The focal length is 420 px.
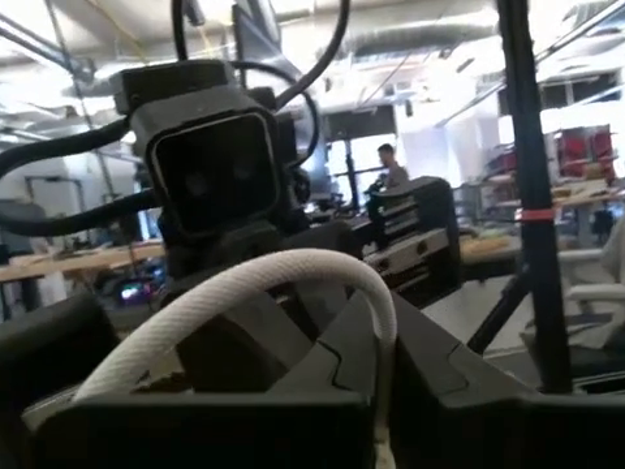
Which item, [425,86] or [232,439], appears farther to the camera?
[425,86]

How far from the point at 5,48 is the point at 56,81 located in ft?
1.618

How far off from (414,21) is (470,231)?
3.728 meters

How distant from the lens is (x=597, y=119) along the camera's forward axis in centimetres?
492.2

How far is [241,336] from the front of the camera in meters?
0.135

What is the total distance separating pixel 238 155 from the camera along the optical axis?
16.8cm

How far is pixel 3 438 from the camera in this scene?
132 millimetres

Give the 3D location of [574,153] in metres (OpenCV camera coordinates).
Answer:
(3.085, -0.959, 4.747)

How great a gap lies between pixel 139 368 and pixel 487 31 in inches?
197.94

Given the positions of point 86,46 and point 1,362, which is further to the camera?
point 86,46

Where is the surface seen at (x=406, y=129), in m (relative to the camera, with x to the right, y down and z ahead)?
(1.176, -1.301, 5.187)

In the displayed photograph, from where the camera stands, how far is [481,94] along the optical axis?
5.080 meters

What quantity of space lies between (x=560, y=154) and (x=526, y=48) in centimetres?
503.5

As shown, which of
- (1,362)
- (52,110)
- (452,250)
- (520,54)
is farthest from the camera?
(52,110)

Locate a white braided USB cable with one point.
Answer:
[272, 282]

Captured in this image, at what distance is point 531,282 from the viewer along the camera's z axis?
0.570 meters

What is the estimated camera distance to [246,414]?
35mm

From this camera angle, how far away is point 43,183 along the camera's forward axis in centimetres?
460.4
